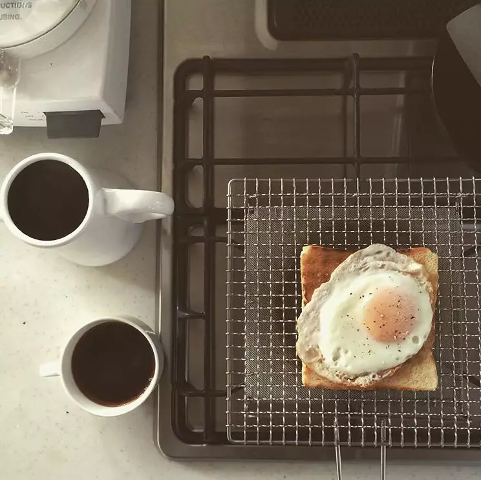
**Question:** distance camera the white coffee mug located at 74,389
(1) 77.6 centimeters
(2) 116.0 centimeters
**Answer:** 1

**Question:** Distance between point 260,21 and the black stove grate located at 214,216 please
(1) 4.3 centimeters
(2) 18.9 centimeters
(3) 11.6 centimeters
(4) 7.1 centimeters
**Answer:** 2

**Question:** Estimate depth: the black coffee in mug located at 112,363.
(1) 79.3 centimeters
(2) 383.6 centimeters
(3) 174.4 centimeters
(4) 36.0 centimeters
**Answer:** 1

